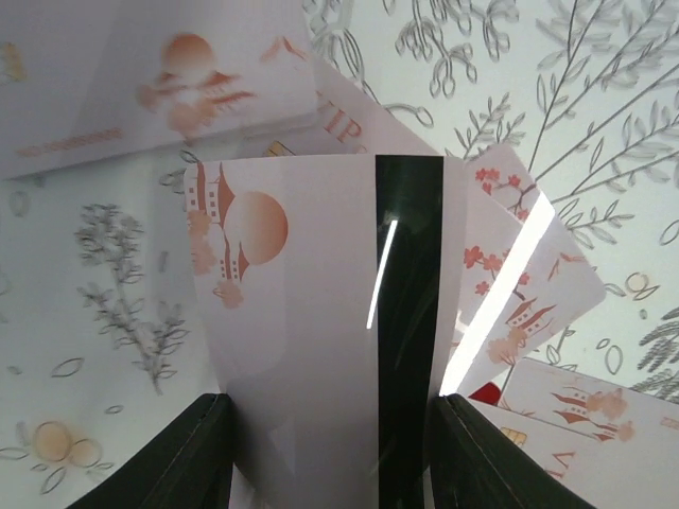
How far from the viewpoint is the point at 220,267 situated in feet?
0.28

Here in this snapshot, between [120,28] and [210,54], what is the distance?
23 mm

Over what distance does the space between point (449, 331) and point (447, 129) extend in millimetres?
57

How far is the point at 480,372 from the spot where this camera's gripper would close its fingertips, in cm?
5.6

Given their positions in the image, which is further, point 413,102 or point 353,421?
point 413,102

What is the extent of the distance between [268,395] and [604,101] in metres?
0.11

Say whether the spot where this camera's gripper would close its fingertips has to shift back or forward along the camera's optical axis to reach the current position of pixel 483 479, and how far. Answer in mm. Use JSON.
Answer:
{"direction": "back", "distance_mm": 29}

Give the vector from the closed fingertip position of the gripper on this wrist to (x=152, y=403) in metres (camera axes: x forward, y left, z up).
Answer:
(0.035, 0.053, -0.009)

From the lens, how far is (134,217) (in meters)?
0.12

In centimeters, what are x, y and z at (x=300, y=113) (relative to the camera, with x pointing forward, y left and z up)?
(11.7, 1.0, 3.6)

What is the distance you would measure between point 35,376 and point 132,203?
5.9cm

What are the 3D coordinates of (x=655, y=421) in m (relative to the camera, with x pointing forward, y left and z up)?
(0.140, -0.095, -0.050)

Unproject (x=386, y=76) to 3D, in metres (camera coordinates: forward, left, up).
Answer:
(0.117, -0.012, 0.045)

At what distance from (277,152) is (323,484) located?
0.259 ft

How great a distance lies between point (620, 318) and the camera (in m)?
0.13

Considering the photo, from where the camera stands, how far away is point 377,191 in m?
0.08

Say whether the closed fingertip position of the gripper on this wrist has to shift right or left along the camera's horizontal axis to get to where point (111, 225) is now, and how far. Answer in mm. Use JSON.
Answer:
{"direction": "left", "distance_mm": 60}

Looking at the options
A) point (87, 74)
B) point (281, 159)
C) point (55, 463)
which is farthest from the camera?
point (55, 463)

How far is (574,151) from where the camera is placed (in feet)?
0.41

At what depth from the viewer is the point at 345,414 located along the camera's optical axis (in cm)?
9.0

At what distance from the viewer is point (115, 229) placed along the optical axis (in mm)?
121

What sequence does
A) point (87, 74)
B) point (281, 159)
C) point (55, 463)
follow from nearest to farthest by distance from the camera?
point (281, 159)
point (87, 74)
point (55, 463)

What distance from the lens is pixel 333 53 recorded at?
0.379 ft

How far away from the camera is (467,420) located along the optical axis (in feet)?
0.26

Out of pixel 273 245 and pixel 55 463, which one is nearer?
pixel 273 245

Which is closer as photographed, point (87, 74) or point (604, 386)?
point (87, 74)

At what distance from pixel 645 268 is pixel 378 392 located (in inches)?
3.63
